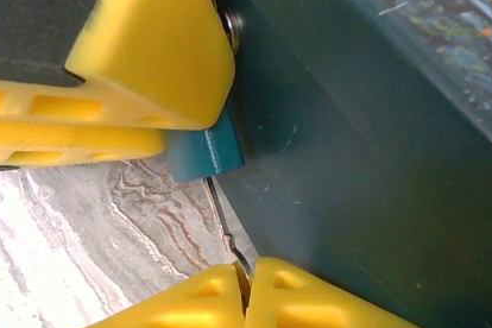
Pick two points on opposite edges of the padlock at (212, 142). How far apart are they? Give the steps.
Physical size ~ 1.6 cm
Endpoints: (168, 155), (238, 135)
Size in pixels = sqrt((238 - 168)**2 + (155 - 135)**2) = 73 px
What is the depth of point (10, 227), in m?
0.152
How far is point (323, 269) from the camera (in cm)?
9.8
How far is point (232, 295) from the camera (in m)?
0.077
